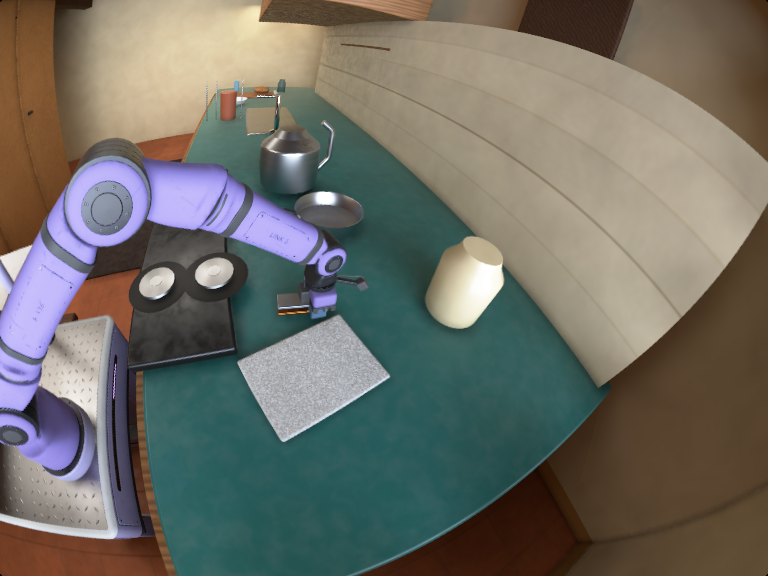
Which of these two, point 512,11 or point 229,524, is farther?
point 512,11

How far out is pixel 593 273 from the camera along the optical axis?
0.785 meters

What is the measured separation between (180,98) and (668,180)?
5768 mm

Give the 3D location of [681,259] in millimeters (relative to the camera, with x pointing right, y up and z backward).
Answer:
(837, 80, -498)

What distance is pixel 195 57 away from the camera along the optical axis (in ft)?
9.323

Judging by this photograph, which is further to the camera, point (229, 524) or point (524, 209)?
point (524, 209)

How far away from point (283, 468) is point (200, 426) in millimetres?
200

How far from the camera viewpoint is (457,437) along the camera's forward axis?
1.979 ft

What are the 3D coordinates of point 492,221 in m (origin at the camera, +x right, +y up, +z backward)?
(0.468, 0.287, -1.162)

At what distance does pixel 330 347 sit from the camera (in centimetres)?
68.9

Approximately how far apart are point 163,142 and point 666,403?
6278 mm

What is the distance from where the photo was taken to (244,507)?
1.291ft

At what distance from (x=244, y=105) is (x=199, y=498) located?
3007 millimetres

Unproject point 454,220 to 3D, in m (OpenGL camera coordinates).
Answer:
(0.334, 0.320, -1.313)

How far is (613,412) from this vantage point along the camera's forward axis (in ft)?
3.198

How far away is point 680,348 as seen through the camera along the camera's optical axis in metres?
0.688

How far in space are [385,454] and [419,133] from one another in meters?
1.565

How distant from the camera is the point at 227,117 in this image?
1761 millimetres

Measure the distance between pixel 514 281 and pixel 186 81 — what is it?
5.413 metres

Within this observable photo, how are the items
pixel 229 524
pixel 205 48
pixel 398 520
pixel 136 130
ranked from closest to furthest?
1. pixel 229 524
2. pixel 398 520
3. pixel 205 48
4. pixel 136 130

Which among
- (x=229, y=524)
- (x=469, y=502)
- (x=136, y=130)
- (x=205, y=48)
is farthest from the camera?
(x=136, y=130)

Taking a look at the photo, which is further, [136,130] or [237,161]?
[136,130]

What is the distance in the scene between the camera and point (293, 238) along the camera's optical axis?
0.452m
